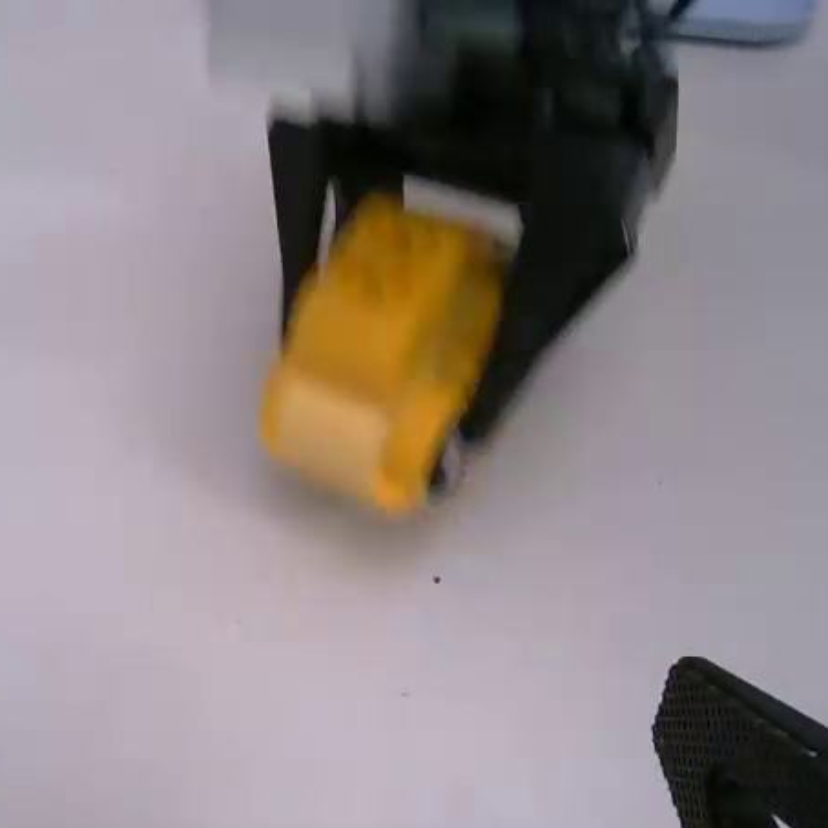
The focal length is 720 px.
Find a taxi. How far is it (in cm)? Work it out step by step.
Pixel: (376, 336)
Endpoints: (331, 488), (434, 213)
Size in the image = sqrt((434 - 331)**2 + (488 - 213)**2) = 294 px
True size ~ 8.1 cm
Distance = focal length * true size / size in the image = 720 * 8.1 / 294 = 19.8 cm
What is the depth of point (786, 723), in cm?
7.2
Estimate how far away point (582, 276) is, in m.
0.178
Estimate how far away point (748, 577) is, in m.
0.223
